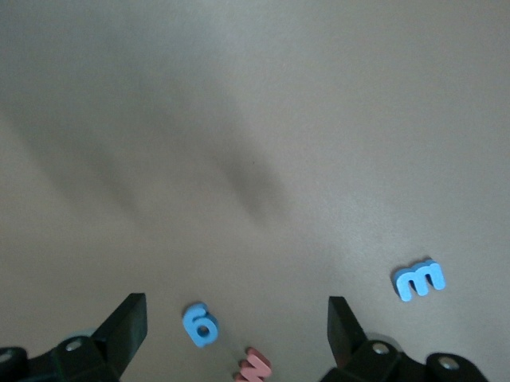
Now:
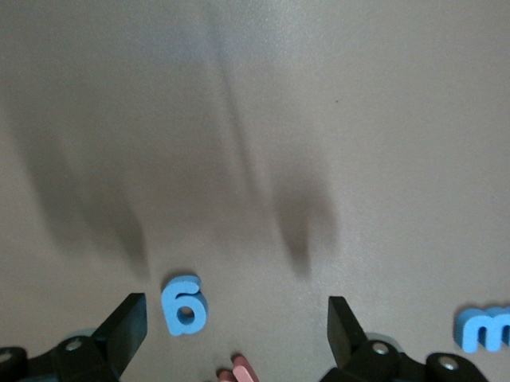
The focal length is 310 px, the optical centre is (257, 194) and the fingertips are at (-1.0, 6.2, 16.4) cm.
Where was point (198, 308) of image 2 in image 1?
[210, 325]
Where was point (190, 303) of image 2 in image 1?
[204, 322]
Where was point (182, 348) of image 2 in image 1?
[208, 354]
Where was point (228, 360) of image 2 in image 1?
[244, 354]
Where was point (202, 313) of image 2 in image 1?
[213, 327]
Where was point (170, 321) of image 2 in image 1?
[193, 337]
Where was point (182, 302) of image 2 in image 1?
[198, 322]
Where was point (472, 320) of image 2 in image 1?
[401, 277]
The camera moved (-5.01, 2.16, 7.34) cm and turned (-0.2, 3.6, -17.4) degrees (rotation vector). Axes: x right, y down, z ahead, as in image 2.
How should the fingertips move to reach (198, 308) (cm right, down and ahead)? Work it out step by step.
In image 1: (210, 325)
Lens distortion: small
Corrected for the turn = (210, 325) rotated by (0.2, -3.6, 17.4) degrees = (153, 302)
Shift in x = 153 - 198 = -45 px
Pixels from centre = 153 - 257 = -104 px
Depth = (focal length × move right - pixels from centre × move ahead) / shift = (310 × (-5.01) - (-104) × 7.34) / (-45) = (-1553.1 - (-763.36)) / (-45) = -789.74 / (-45) = 17.5 cm
Right of the camera = (x - centre x) × depth / focal length = (198 - 257) × 17.5 / 310 = -3.3 cm
Down from the camera = (y - centre y) × depth / focal length = (308 - 194) × 17.5 / 310 = 6.4 cm
Offset = (right, down, depth) - fingertips = (-3.3, 6.4, 17.5) - (-1.0, 6.2, 16.4) = (-2.3, 0.2, 1.1) cm
Between the fingers? maybe
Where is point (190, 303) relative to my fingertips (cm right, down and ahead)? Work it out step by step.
In image 1: (204, 322)
Lens distortion: small
Corrected for the turn = (204, 322) rotated by (0.2, -3.6, 17.4) degrees = (148, 298)
Shift in x = 148 - 190 = -42 px
Pixels from centre = 148 - 257 = -109 px
Depth = (focal length × move right - pixels from centre × move ahead) / shift = (310 × (-5.01) - (-109) × 7.34) / (-42) = (-1553.1 - (-800.06)) / (-42) = -753.04 / (-42) = 17.9 cm
Right of the camera = (x - centre x) × depth / focal length = (190 - 257) × 17.9 / 310 = -3.9 cm
Down from the camera = (y - centre y) × depth / focal length = (303 - 194) × 17.9 / 310 = 6.3 cm
Offset = (right, down, depth) - fingertips = (-3.9, 6.3, 17.9) - (-1.0, 6.2, 16.4) = (-2.9, 0.1, 1.5) cm
Between the fingers? maybe
